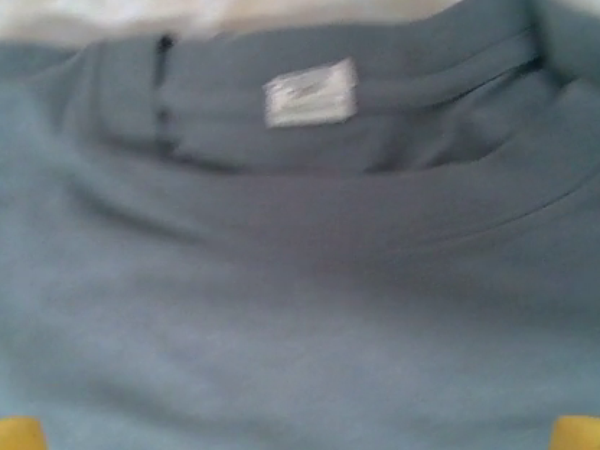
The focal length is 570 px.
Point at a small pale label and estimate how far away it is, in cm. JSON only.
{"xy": [315, 95], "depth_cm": 18.2}
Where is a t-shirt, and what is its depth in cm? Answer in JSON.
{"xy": [296, 279], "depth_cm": 17.3}
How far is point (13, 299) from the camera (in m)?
0.193
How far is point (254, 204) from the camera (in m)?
0.182
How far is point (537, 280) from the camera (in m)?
0.169
